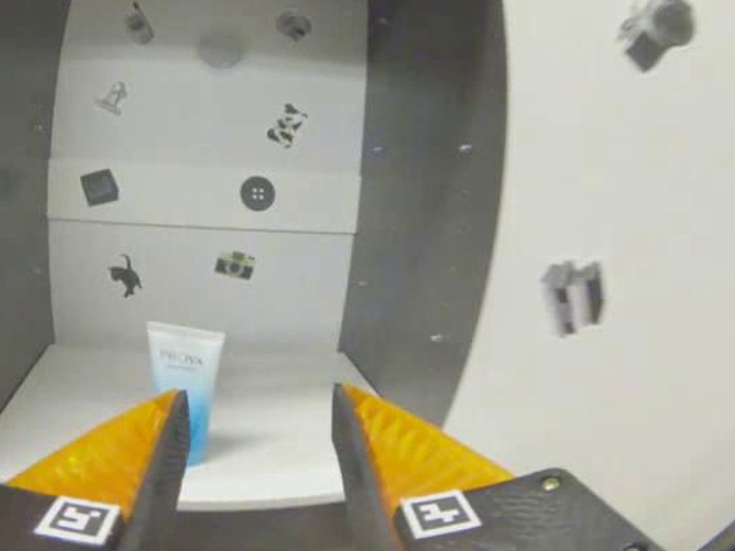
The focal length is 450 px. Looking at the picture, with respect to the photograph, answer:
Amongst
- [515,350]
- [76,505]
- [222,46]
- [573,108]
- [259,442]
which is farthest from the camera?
[222,46]

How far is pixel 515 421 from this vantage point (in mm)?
241

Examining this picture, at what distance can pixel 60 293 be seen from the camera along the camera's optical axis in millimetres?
399

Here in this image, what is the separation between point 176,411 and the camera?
0.418 feet

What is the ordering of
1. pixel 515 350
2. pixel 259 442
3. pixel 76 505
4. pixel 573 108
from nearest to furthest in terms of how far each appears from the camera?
pixel 76 505 < pixel 573 108 < pixel 515 350 < pixel 259 442

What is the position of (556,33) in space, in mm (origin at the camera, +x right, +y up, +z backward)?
(112, 141, -194)

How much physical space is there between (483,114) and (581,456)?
0.243m

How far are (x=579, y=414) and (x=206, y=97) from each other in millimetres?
454

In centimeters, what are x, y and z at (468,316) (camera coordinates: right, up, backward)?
(6.9, -3.3, -29.8)

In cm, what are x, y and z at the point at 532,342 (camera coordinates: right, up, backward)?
(9.3, -4.4, -23.6)

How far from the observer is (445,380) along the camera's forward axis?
0.319 m

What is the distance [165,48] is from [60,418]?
1.418 ft

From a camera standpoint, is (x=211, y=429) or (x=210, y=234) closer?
(x=211, y=429)

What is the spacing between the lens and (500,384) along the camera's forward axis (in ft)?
0.849

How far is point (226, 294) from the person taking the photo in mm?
470

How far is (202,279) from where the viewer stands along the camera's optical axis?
45.5cm

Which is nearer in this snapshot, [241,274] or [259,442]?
[259,442]

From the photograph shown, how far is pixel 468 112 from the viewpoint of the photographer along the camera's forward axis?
0.293m

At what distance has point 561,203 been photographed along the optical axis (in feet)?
0.707

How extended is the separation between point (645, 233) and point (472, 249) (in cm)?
14.0

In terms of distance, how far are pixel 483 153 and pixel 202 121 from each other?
0.974ft

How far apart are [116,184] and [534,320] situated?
1.323 ft
